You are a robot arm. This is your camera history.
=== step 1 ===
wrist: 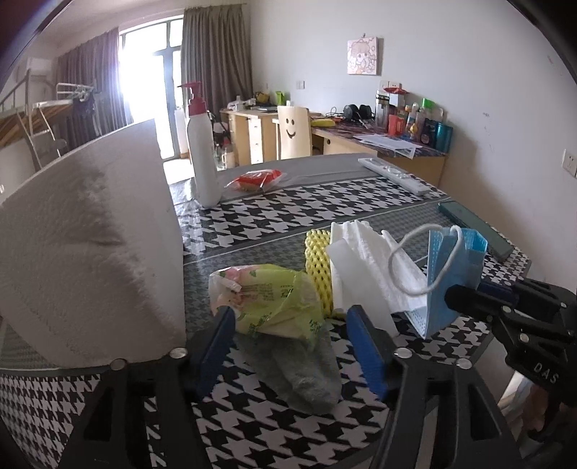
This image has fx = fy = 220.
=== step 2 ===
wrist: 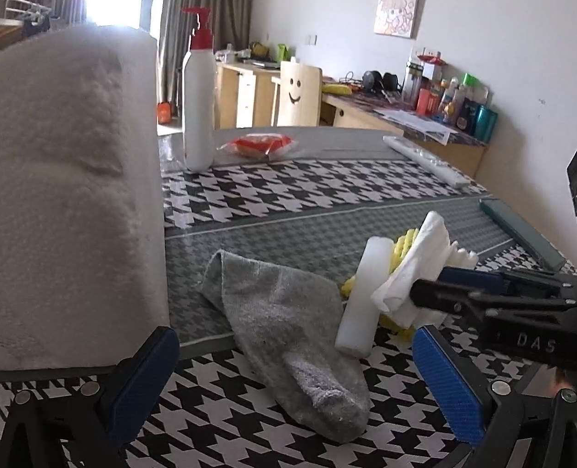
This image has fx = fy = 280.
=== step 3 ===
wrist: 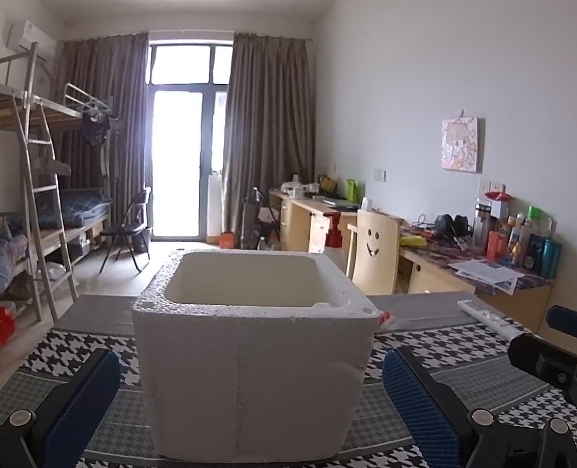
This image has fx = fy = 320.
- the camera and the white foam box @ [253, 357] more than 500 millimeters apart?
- nope
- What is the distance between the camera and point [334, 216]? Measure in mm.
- about 481 millimeters
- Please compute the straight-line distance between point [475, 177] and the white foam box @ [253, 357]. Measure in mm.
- about 1669 millimeters
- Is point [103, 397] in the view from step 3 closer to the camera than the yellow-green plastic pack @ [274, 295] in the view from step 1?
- yep
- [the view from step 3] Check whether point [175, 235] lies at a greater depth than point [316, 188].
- yep
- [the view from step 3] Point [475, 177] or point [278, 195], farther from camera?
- point [278, 195]
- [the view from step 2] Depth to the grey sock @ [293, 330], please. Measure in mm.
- about 153 millimeters
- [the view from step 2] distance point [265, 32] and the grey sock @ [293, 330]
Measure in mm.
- about 3346 millimeters
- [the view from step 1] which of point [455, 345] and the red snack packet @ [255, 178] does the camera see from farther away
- the red snack packet @ [255, 178]
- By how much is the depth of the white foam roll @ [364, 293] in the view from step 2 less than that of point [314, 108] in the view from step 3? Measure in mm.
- 3697 millimeters
